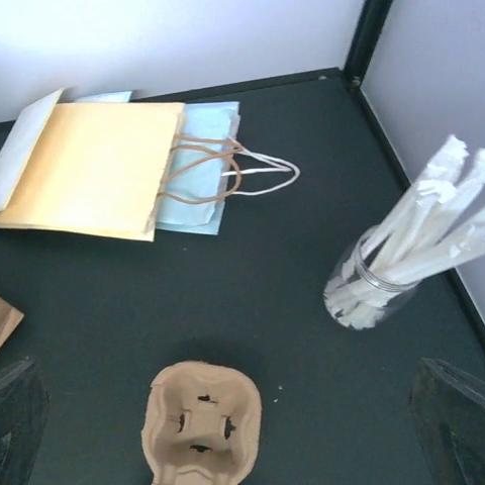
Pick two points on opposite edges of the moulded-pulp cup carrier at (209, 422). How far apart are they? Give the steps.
Actual span ≈ 10.5 cm
Edges: (144, 422), (260, 422)
Apparent span = 260 − 144 = 116 px
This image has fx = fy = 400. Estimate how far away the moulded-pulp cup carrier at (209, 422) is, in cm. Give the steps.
Depth = focal length × actual span / apparent span = 400 × 10.5 / 116 = 36.2 cm
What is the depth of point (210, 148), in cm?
51.1
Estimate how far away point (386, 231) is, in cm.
33.3
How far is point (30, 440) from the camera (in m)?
0.088
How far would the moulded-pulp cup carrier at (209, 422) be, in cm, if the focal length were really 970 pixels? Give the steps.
Depth = focal length × actual span / apparent span = 970 × 10.5 / 116 = 87.8 cm
